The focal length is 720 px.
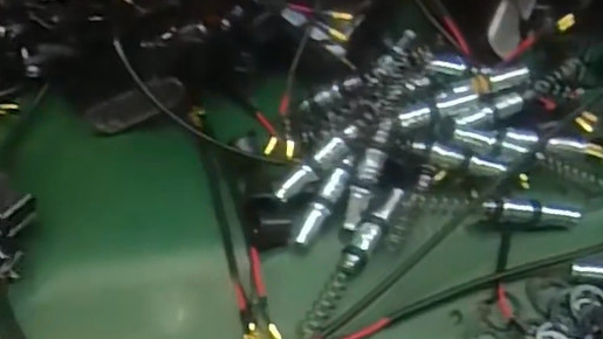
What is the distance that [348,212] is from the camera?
344mm

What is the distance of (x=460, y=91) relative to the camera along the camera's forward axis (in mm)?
356

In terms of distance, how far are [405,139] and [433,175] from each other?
0.024 metres

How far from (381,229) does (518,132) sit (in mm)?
87

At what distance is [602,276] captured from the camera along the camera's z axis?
13.19 inches

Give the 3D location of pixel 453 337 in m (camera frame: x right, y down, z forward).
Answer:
(0.069, 0.077, 0.326)

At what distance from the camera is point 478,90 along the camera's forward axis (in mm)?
355

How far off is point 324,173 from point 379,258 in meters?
0.049

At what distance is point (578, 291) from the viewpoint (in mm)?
333

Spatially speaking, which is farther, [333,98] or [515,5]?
[515,5]

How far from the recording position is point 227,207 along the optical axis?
0.363 m

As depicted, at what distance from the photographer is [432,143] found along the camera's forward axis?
0.351 meters

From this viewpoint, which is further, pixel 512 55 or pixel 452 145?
pixel 512 55

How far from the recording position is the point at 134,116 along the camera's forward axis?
1.222ft

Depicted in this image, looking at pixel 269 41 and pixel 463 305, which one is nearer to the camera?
pixel 463 305

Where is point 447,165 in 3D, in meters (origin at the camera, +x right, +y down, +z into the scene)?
(0.072, -0.002, 0.351)

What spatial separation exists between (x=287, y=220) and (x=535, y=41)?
0.173 meters

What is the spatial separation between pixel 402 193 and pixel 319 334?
0.274ft

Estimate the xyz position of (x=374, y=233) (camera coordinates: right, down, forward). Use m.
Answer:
(0.034, 0.030, 0.338)

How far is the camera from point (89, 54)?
0.371 m
